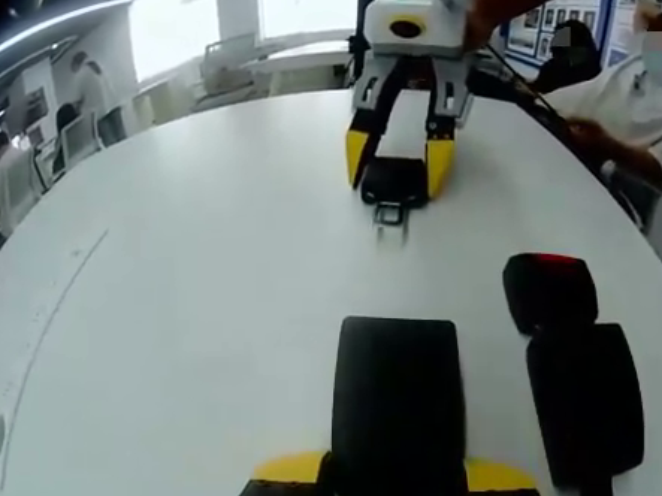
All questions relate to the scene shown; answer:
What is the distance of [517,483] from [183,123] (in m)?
0.79

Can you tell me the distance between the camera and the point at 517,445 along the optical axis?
0.10 metres

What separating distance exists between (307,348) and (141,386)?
10.5 cm

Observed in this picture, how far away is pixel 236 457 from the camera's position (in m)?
0.12

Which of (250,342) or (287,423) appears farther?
(250,342)

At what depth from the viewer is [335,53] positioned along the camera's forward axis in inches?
65.21

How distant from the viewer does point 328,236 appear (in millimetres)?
229

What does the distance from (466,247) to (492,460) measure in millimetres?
143

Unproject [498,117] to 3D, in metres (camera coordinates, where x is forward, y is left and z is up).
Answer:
(0.465, -0.272, 0.242)

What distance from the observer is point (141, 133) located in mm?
690

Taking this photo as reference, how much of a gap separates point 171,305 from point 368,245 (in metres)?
0.14

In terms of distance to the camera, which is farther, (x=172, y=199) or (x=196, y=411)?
(x=172, y=199)

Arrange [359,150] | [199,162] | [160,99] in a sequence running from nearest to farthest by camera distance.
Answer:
[359,150] < [199,162] < [160,99]

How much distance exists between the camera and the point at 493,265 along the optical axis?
0.625ft

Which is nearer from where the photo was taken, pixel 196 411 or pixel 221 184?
pixel 196 411

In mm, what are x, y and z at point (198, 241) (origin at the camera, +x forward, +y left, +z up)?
(249, 111, 10)

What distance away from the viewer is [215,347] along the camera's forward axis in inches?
6.52

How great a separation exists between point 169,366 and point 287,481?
4.54 inches

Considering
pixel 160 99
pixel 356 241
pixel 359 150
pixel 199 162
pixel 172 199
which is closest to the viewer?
pixel 356 241

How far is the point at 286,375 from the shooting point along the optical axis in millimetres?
147

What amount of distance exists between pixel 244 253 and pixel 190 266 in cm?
4.4

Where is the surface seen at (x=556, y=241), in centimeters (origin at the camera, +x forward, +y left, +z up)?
(20.5, -17.4, 1.3)

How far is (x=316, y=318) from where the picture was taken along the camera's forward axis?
0.17 meters
